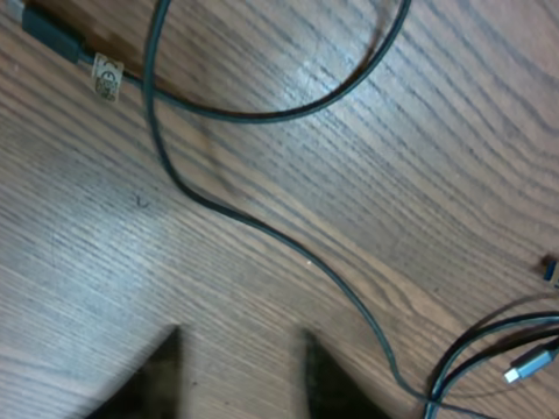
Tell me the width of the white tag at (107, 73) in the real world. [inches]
About 0.4 inches
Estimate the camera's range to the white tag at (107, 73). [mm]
About 148 millimeters
